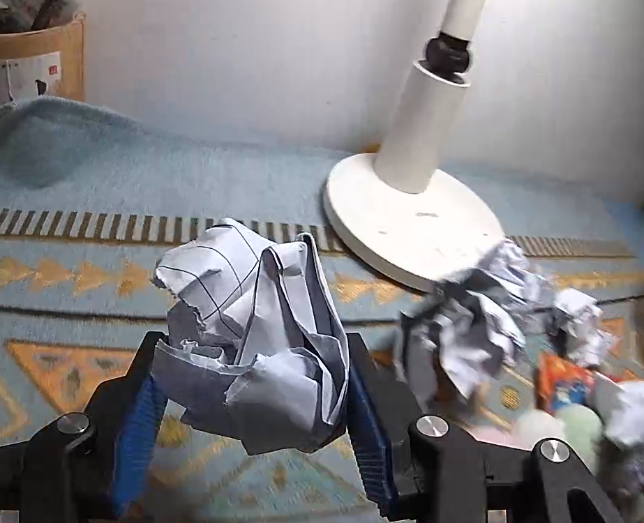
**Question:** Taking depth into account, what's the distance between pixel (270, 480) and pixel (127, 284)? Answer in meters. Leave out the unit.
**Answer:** 0.13

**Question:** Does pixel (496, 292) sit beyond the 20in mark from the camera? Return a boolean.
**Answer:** False

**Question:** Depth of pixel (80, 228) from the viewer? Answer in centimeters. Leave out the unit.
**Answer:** 24

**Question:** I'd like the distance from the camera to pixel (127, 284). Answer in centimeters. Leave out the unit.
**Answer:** 22

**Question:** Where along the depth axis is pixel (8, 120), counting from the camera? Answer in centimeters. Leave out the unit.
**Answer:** 20

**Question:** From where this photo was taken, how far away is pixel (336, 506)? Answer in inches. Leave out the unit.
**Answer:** 7

